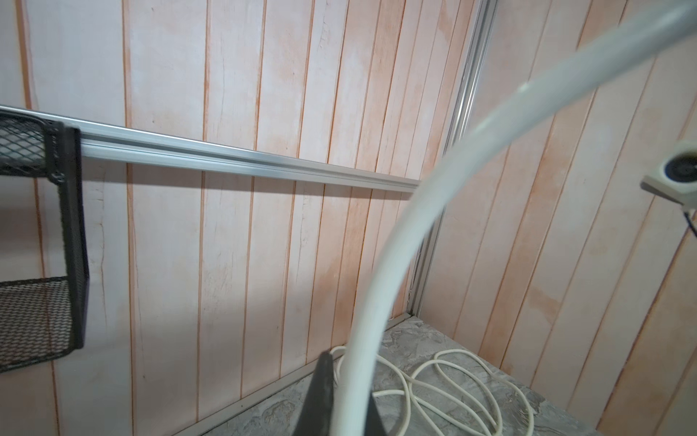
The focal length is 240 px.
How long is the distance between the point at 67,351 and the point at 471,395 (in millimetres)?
616

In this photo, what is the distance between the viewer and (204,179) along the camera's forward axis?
32.2 centimetres

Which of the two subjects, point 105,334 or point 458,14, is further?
point 458,14

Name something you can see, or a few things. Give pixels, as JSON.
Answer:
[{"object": "cord", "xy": [377, 283]}]

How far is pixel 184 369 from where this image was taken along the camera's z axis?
0.36 meters

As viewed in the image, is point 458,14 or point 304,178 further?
point 458,14

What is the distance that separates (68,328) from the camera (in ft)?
0.55

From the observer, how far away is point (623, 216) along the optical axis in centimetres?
48.9

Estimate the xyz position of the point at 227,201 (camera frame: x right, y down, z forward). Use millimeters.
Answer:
(-163, -28, 348)

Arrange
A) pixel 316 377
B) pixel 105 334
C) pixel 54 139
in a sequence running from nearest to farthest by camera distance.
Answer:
pixel 316 377, pixel 54 139, pixel 105 334

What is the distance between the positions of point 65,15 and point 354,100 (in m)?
0.36

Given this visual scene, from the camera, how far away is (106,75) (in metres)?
0.24

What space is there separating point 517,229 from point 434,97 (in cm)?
37.3

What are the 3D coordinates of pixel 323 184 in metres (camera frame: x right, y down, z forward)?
(-0.035, -0.068, 0.460)

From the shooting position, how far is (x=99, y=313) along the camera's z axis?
0.28 meters

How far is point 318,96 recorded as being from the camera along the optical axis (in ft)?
1.34

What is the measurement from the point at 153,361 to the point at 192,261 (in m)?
0.14

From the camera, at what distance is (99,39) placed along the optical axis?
23.1 cm
